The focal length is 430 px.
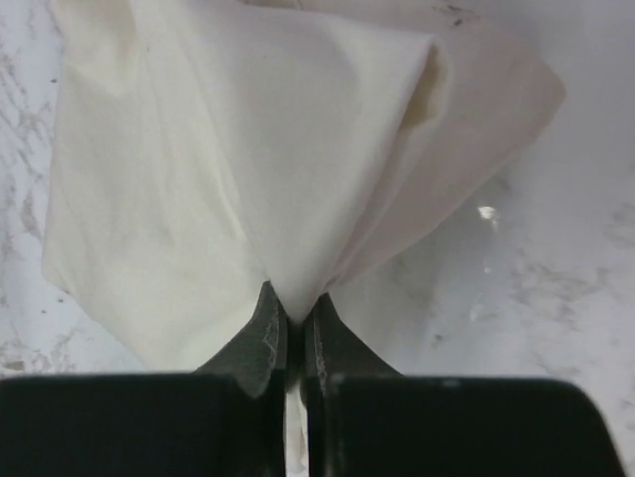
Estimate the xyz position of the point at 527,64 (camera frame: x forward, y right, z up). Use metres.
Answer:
(0.178, 0.086, 0.071)

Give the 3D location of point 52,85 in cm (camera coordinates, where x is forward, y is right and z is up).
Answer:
(25.3, -16.0, 9.2)

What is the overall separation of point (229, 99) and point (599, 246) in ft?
0.56

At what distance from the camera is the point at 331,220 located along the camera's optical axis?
0.433ft

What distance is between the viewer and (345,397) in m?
0.03

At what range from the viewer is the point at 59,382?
33 millimetres

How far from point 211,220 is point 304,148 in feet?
0.19

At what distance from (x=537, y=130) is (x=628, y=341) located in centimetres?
10.8

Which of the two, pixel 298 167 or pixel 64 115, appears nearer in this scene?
pixel 298 167

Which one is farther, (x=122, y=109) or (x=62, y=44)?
(x=62, y=44)

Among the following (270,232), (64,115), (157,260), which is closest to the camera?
(270,232)

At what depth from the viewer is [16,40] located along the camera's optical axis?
25.1 centimetres

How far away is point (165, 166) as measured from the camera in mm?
194

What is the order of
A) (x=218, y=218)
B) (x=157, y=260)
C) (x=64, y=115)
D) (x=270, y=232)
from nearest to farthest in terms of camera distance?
(x=270, y=232), (x=218, y=218), (x=157, y=260), (x=64, y=115)

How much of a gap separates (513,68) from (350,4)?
0.07 meters

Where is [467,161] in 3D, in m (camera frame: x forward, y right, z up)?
(0.174, 0.060, 0.031)

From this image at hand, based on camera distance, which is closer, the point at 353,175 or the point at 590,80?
the point at 353,175

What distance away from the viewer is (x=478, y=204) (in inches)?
8.04

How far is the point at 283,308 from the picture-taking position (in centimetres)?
11.8

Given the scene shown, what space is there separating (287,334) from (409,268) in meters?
0.14

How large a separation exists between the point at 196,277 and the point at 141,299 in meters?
0.04

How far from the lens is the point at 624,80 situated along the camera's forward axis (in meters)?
0.17

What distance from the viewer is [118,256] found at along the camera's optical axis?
0.729ft
